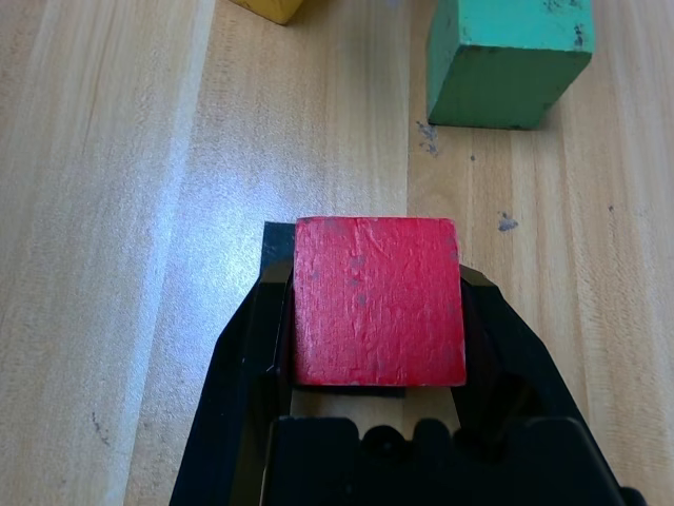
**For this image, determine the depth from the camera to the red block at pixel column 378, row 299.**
10.1 cm

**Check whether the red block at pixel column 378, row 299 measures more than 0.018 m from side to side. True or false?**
true

